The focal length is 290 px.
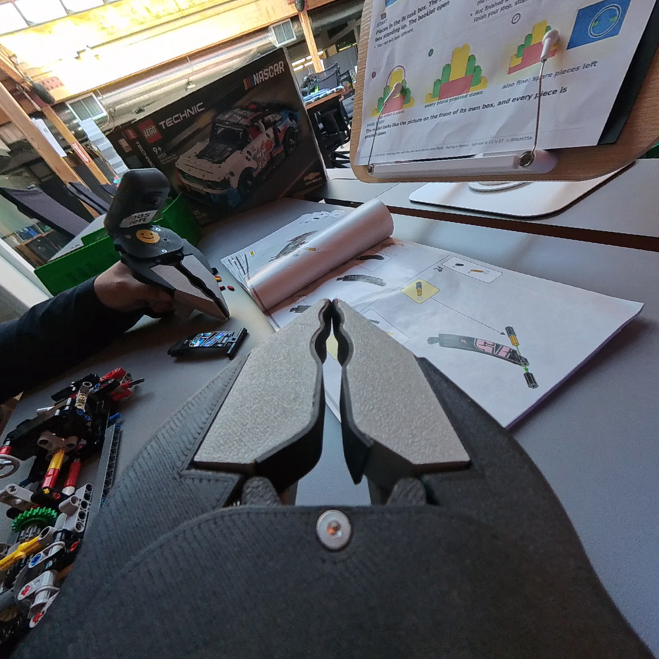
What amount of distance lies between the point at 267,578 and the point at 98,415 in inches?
12.95

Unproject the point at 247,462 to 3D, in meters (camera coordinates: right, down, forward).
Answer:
(-0.018, 0.029, 0.064)

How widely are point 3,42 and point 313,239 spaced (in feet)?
26.47

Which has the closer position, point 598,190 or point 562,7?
point 562,7

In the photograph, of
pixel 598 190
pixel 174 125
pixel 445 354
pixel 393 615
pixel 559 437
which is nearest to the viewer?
pixel 393 615

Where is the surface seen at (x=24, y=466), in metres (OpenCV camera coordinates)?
(-0.299, 0.134, 0.290)

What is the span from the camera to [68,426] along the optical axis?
0.25 meters

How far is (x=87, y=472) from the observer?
25.3cm

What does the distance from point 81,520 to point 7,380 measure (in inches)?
12.74

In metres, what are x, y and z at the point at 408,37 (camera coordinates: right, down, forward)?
(0.090, -0.330, 0.326)

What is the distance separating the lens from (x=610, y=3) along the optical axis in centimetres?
20.0

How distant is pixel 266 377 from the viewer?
0.09 metres

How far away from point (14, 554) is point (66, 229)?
136.5 cm

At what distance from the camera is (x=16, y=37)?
4774mm

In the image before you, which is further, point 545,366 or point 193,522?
point 545,366

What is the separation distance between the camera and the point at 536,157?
0.23 meters

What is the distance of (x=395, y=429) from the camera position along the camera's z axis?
0.07 metres

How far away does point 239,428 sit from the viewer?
72mm

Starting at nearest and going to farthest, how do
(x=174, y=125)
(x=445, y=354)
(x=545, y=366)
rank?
(x=545, y=366), (x=445, y=354), (x=174, y=125)

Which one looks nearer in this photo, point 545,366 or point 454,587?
point 454,587

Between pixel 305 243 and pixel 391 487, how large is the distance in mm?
323

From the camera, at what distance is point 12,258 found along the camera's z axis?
13.483 feet

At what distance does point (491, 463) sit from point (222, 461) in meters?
0.06
